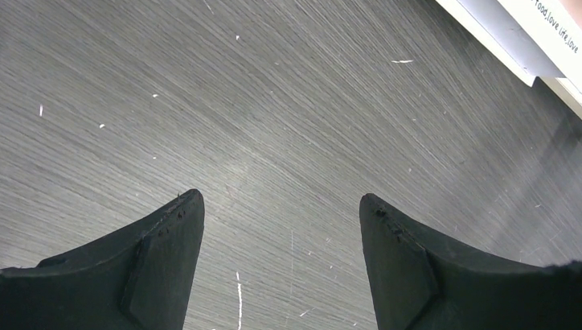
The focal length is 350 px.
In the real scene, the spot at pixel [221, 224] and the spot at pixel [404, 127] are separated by 7.9 inches, point to point.
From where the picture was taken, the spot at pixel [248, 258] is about 12.4 inches away.
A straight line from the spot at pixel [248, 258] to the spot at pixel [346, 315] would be 6.0 inches long.
